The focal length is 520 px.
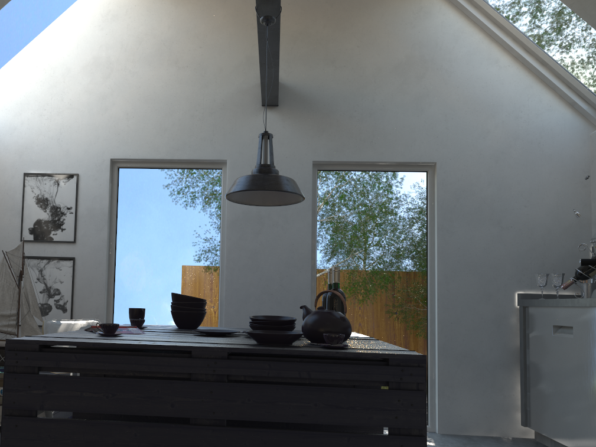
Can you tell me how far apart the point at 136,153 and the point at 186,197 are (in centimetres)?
55

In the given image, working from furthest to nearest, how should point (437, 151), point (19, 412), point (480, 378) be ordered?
point (437, 151), point (480, 378), point (19, 412)

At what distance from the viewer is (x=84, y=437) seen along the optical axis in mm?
1697

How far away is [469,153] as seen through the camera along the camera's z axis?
437cm

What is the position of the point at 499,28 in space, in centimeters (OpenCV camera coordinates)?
(159, -153, 447)

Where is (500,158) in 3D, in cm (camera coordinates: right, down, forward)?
(159, -50, 437)

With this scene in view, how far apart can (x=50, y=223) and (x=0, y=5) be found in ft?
5.32

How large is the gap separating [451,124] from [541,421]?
2.32 m

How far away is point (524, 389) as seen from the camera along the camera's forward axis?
13.2 ft

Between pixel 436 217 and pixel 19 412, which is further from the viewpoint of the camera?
pixel 436 217

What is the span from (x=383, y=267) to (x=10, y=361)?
10.1 feet

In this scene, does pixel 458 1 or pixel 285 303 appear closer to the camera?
pixel 285 303

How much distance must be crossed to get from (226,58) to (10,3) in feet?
29.9

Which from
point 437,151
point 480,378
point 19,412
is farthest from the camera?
point 437,151

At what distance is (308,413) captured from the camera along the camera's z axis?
175 cm

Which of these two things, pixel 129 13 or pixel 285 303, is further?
pixel 129 13

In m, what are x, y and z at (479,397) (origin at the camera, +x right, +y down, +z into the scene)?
(1.37, 1.34, 4.06)

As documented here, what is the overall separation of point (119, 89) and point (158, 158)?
2.24 ft

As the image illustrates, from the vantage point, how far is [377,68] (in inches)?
175

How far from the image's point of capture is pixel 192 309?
2.91 metres

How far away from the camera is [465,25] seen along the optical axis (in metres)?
4.53

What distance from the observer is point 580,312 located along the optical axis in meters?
3.41

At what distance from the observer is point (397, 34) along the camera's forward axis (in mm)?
4495
